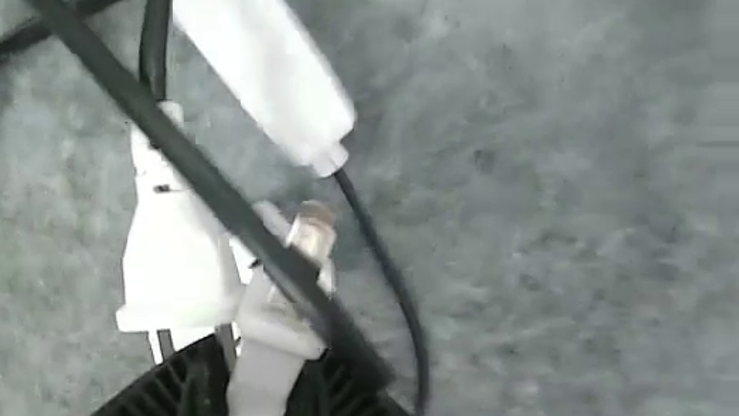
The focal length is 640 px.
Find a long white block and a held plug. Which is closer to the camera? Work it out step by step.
Long white block: at (259, 53), depth ≈ 14.5 cm
Held plug: at (269, 360), depth ≈ 11.7 cm
Depths: 11.7 < 14.5
Answer: held plug
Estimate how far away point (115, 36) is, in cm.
16.8
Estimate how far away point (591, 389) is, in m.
0.21
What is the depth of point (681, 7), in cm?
17.1
